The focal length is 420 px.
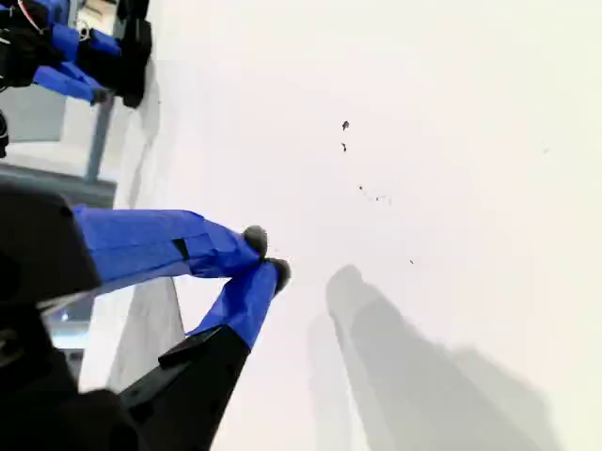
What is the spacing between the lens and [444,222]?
11.3 centimetres

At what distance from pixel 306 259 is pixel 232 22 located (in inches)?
7.80

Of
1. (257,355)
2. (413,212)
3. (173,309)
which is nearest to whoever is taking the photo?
(413,212)

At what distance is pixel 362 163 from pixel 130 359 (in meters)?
0.358

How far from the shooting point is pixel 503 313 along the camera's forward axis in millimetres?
96

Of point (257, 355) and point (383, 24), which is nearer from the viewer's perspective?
point (383, 24)

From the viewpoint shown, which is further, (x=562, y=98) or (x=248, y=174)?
(x=248, y=174)

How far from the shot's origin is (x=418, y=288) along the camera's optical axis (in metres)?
0.117

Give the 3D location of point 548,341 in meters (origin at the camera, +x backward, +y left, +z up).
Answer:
(-0.087, -0.050, -0.024)

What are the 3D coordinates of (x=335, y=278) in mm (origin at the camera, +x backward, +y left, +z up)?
(-148, -11, -19)

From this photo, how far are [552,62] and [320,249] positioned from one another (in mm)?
93

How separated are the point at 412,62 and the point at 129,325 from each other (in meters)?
0.404

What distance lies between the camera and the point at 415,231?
0.121 m

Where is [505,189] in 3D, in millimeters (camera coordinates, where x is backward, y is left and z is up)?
(-99, -47, 8)

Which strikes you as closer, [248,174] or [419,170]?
[419,170]

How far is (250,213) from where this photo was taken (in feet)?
0.710

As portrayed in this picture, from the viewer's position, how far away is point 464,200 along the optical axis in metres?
0.109

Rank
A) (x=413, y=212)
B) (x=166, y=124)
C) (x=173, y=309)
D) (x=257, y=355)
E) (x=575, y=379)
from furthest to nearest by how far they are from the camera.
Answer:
(x=166, y=124) → (x=173, y=309) → (x=257, y=355) → (x=413, y=212) → (x=575, y=379)

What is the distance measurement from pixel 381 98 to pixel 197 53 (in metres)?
0.257

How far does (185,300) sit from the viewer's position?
0.295 meters

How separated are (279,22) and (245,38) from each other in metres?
0.048

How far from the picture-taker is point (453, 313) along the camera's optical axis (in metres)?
0.106

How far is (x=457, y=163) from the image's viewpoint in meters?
0.112
